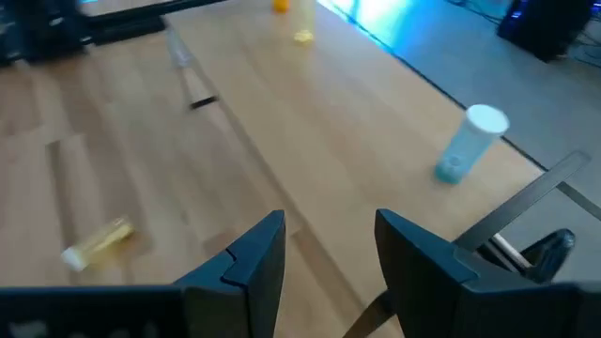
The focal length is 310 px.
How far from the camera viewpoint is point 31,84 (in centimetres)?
48.6

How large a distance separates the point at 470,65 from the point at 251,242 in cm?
245.0

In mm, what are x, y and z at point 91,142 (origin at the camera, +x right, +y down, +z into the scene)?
(-304, -39, 424)

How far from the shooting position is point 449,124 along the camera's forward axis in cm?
27.9

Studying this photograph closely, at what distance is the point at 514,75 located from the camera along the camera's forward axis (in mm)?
2066

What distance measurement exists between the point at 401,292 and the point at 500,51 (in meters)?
2.726

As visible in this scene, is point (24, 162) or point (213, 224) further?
point (24, 162)

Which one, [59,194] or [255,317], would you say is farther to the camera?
[59,194]

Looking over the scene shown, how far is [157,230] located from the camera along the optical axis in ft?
1.158

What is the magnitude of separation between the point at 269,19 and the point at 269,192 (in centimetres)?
21.4

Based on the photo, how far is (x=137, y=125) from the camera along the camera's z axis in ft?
1.474

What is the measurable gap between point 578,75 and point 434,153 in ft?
8.725

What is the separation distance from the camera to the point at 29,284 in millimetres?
309

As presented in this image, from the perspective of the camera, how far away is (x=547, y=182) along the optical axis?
20.7cm

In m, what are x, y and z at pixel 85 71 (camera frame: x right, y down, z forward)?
(-0.377, -0.167, 0.514)

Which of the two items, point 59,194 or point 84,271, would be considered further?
point 59,194

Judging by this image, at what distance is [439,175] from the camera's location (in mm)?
241

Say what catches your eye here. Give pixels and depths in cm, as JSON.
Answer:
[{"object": "amber bottle", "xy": [99, 243], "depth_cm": 33.9}, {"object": "pale bluish bottle", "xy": [465, 145], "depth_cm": 20.9}]
